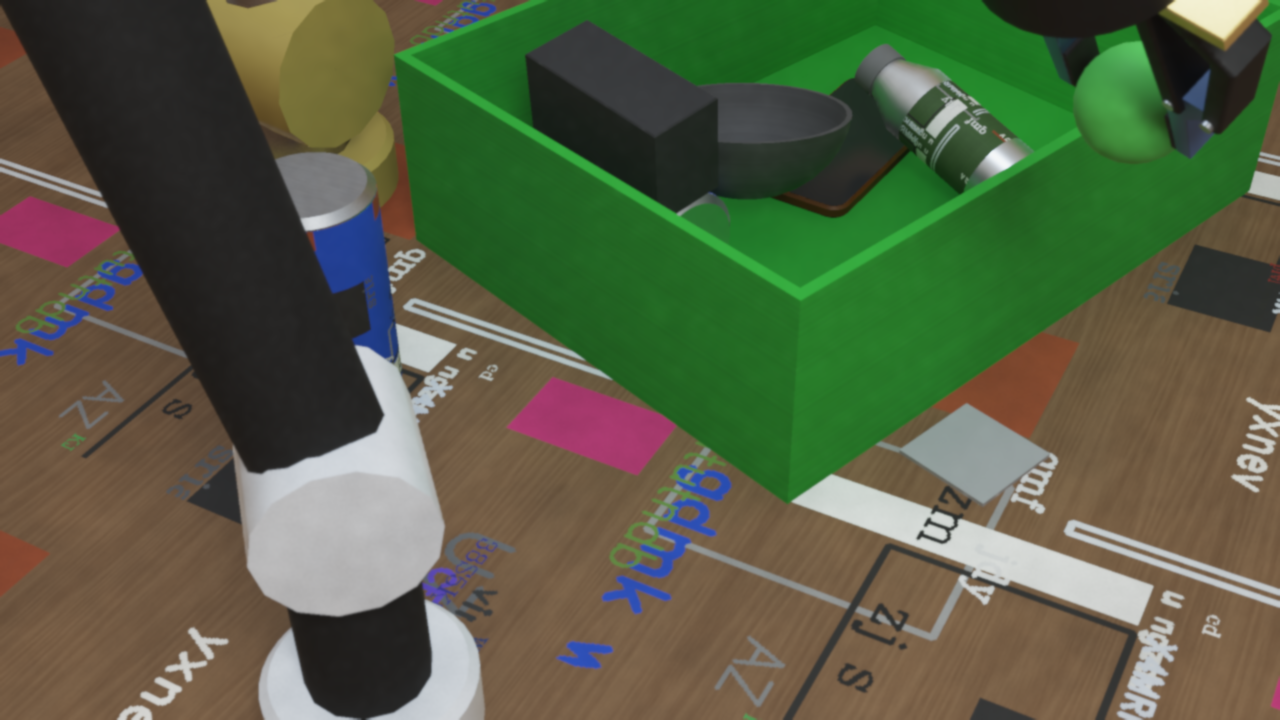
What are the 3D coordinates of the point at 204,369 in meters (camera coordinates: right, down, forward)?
(-0.137, 0.003, 0.498)

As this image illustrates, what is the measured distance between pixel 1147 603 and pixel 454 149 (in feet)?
1.364

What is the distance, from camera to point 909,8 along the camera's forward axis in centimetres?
108.6

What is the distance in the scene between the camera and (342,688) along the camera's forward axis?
23.46 inches

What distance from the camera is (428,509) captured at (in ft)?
1.752

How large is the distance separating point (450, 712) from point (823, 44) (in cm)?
62.7

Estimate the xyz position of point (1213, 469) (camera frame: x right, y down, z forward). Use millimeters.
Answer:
(276, 53, 761)

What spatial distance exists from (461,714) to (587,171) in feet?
0.887

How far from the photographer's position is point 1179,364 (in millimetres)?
823

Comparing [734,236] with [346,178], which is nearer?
[346,178]

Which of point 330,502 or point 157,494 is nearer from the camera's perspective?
point 330,502

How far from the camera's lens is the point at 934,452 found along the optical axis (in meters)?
0.769

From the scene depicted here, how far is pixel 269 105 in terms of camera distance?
862mm

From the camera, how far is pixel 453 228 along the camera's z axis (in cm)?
88.0

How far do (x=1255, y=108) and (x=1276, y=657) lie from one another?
14.30 inches

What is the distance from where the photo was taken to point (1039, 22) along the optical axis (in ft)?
1.508

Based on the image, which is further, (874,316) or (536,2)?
(536,2)
